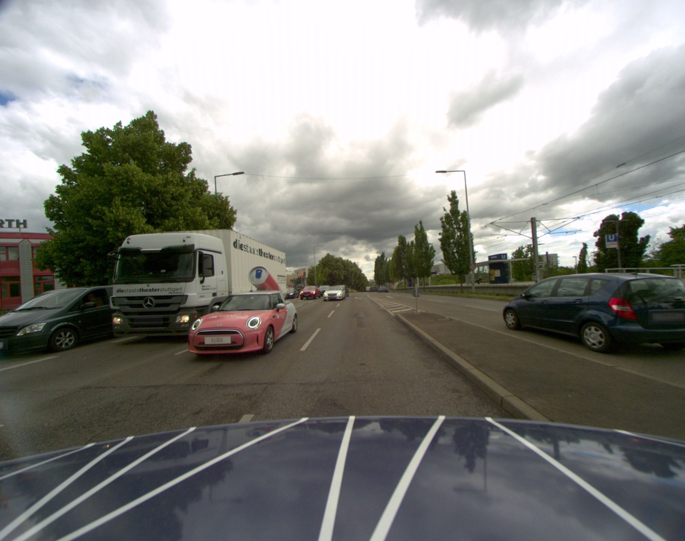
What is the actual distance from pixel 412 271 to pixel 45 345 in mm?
38756

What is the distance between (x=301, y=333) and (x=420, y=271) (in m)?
29.8

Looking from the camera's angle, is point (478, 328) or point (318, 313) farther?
point (318, 313)

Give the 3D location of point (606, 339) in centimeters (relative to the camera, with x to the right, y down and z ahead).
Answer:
(500, 130, 476)

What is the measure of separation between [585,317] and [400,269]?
4222 centimetres

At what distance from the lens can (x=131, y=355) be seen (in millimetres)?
6969

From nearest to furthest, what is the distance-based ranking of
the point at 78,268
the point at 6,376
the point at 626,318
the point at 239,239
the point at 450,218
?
the point at 626,318 < the point at 6,376 < the point at 239,239 < the point at 78,268 < the point at 450,218

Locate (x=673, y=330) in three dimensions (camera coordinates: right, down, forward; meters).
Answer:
(4.99, 0.90, 3.76)

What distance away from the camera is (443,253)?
2667 centimetres

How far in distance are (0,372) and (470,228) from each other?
2949 cm

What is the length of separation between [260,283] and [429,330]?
17.1ft

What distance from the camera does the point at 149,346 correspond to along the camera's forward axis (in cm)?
793

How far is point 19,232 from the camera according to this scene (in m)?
26.7

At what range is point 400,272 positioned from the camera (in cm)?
4685

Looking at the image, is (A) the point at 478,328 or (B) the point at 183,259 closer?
(A) the point at 478,328

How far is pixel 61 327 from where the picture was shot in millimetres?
7584

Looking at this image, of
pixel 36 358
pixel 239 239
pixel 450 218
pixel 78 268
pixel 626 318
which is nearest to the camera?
pixel 626 318

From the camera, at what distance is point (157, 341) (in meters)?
8.79

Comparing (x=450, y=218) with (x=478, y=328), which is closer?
(x=478, y=328)

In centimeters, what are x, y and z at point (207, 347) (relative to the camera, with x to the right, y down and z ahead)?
(-266, 152, 529)

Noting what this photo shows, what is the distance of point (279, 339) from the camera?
6.98 metres

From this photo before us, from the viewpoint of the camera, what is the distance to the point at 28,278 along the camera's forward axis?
26379 mm

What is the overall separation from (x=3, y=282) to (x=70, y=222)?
1990cm
